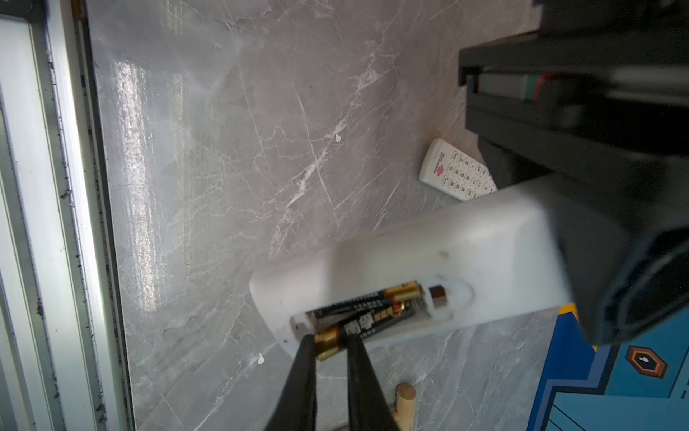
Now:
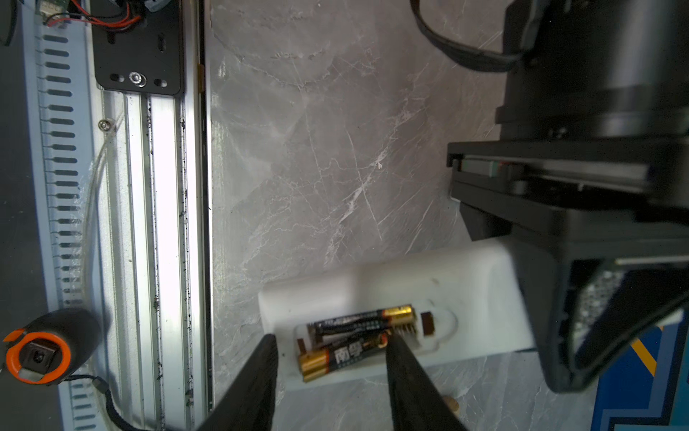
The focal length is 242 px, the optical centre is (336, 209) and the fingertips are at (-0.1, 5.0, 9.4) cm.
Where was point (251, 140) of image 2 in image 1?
[161, 95]
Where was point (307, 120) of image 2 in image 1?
[241, 73]
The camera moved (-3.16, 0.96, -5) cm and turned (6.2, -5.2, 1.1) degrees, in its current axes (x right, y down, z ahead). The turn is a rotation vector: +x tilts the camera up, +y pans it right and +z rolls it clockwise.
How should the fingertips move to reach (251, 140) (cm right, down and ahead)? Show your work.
Same point in image 1: (161, 95)
Lens distortion: small
Without the rotation = (161, 95) rotated by (-6.2, 5.2, -1.1) degrees = (197, 134)
Disparity in x = 197 − 251 = -54 px
Pixels from centre = 197 − 336 = -139 px
Depth = (focal length × move right − pixels from centre × move ahead) ÷ disparity = (242 × (-3.16) − (-139) × (-5)) ÷ (-54) = (-764.72 − 695) ÷ (-54) = -1459.72 ÷ (-54) = 27.0 cm
Right of the camera ≈ -9.5 cm
Down from the camera ≈ -7.2 cm
From the fingertips = (right, down, depth) − fingertips = (-9.5, -7.2, 27.0) − (-0.1, 5.0, 9.4) = (-9.4, -12.2, 17.6) cm
Between the fingers? no
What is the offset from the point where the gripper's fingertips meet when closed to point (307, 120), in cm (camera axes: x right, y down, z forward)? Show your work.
Same point in image 1: (241, 73)
Lens distortion: small
Without the rotation = (241, 73) rotated by (-6.2, 5.2, -1.1) degrees = (268, 110)
Disparity in x = 268 − 307 = -39 px
Pixels from centre = 268 − 336 = -68 px
Depth = (focal length × move right − pixels from centre × move ahead) ÷ disparity = (242 × (-3.16) − (-68) × (-5)) ÷ (-39) = (-764.72 − 340) ÷ (-39) = -1104.72 ÷ (-39) = 28.3 cm
Right of the camera ≈ -3.4 cm
Down from the camera ≈ -9.6 cm
From the fingertips = (right, down, depth) − fingertips = (-3.4, -9.6, 28.3) − (-0.1, 5.0, 9.4) = (-3.3, -14.6, 18.9) cm
Between the fingers? no
